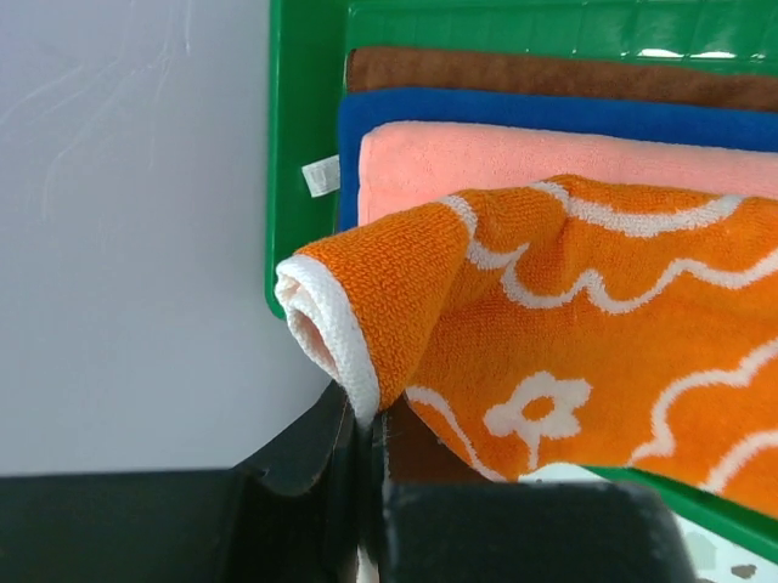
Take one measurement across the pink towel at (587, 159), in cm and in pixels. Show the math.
True size ~ 18.6 cm
Opposite edges: (361, 174), (734, 150)
Size in the image = sqrt((734 - 361)**2 + (174 - 150)**2) = 374 px
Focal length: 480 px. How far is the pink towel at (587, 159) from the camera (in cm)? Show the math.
Distance = focal length * true size / size in the image = 480 * 18.6 / 374 = 23.9 cm
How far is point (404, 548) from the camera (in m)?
0.030
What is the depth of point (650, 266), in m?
0.176
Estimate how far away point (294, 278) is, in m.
0.109
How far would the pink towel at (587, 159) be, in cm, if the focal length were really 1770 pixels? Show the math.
Distance = focal length * true size / size in the image = 1770 * 18.6 / 374 = 88.0 cm
